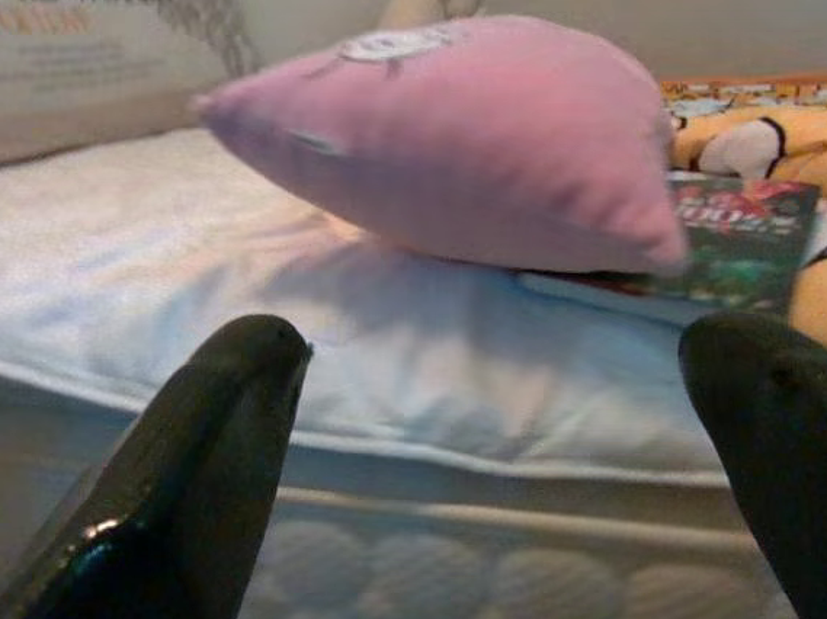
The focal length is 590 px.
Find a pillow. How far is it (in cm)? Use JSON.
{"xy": [503, 141], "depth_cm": 27.4}
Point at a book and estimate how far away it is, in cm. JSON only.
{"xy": [749, 225], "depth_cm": 36.1}
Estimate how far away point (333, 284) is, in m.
0.375
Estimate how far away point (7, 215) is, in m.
0.587
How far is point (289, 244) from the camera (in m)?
0.422
